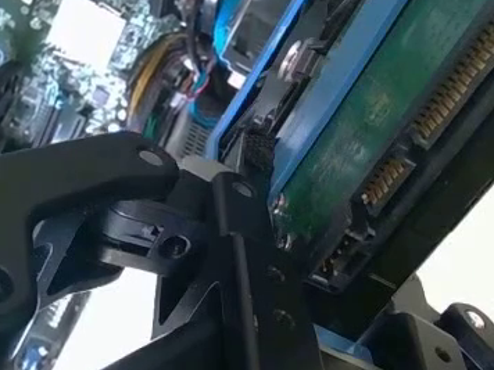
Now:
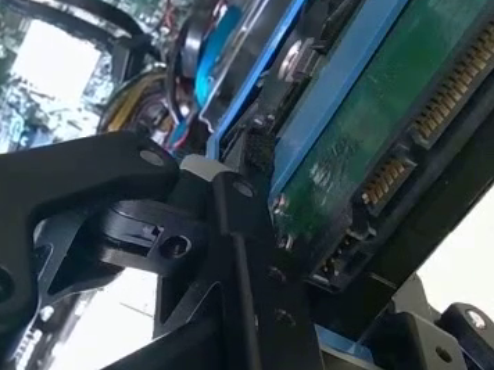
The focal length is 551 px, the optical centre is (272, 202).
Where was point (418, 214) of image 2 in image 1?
on the gripper
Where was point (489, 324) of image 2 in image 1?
on the gripper
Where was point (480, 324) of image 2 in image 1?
on the gripper
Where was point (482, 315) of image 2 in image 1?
on the gripper
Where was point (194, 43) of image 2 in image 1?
out of view
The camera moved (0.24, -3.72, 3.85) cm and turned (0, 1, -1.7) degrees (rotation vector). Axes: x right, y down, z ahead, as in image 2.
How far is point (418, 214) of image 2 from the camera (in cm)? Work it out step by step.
In image 1: it moves with the camera, so can't triangulate
Depth by eye ≈ 10.1 cm
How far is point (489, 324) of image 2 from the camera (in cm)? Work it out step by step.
In image 1: it moves with the camera, so can't triangulate
Depth by eye ≈ 11.7 cm
